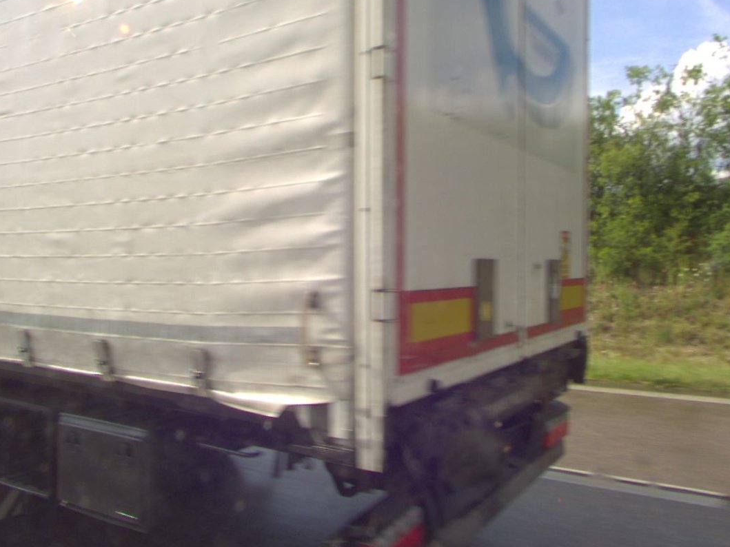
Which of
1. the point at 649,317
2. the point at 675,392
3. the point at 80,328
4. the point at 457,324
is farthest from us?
the point at 649,317

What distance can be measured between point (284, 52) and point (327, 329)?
87 cm

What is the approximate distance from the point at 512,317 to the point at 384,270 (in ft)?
2.49

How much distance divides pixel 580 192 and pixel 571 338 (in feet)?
2.10

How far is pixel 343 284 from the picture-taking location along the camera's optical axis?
2072 millimetres

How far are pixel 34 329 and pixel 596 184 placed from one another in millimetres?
2746

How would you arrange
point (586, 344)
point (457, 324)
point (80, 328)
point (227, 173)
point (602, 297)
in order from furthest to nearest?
point (602, 297)
point (586, 344)
point (80, 328)
point (227, 173)
point (457, 324)

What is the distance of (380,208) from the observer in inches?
79.3

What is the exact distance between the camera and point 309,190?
214 cm

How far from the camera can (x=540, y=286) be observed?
2716 millimetres

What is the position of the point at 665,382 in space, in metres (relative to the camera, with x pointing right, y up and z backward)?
(3.68, -1.28, -8.46)

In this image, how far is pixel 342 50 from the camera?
2065 mm

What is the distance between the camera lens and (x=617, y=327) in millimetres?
3790

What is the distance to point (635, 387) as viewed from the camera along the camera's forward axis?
8547mm

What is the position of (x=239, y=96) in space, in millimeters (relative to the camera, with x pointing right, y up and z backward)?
(-427, 576, -2268)

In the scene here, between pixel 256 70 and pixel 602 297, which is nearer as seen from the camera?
pixel 256 70

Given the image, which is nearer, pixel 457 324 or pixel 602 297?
pixel 457 324

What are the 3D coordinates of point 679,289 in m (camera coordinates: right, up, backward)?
(6.65, -0.32, -14.64)

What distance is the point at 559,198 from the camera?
9.52 feet

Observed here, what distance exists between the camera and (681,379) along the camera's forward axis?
8452mm

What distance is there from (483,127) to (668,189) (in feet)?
53.6

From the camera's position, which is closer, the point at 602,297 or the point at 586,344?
the point at 586,344

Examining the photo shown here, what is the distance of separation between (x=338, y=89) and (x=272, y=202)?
411mm
